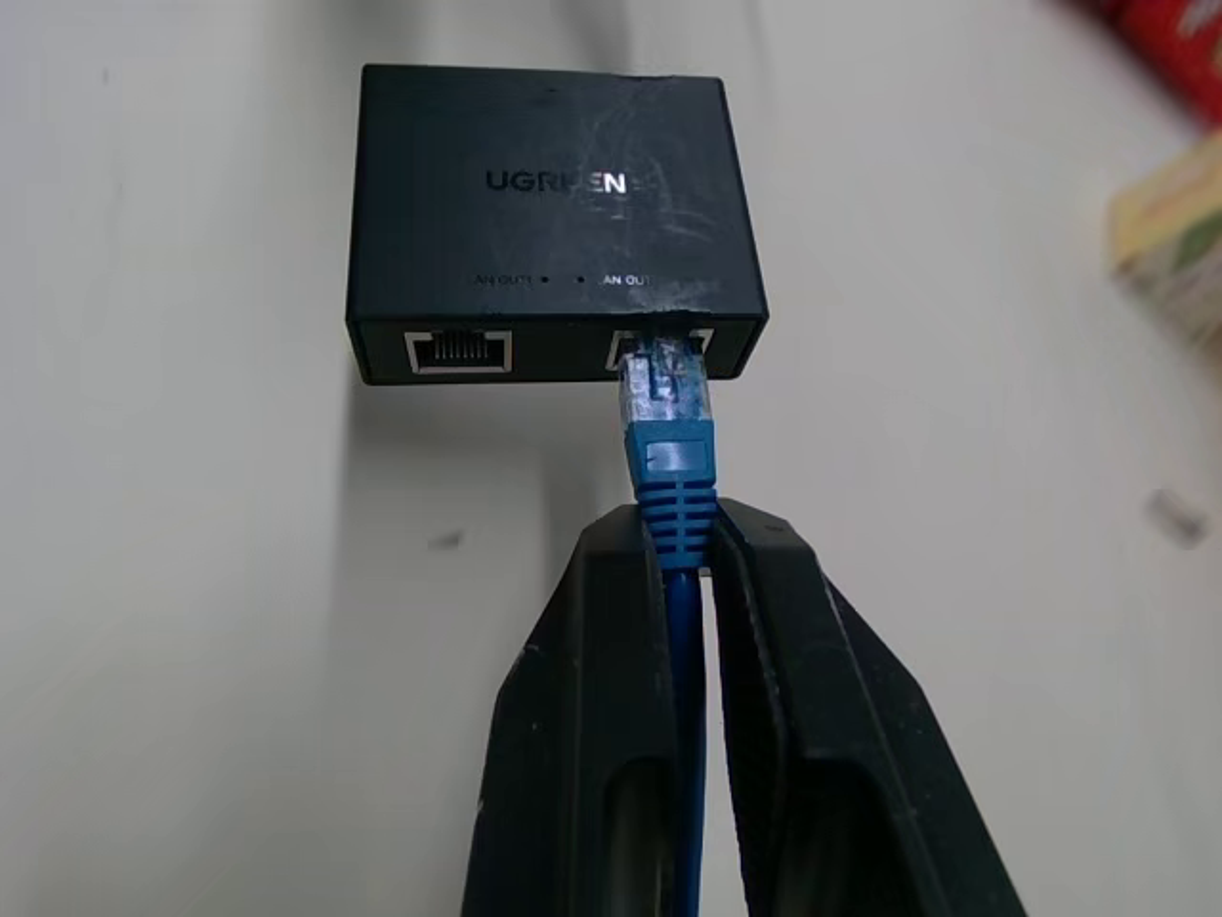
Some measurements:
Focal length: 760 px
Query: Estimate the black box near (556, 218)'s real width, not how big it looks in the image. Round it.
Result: about 6 cm
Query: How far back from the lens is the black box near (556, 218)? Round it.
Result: about 11 cm
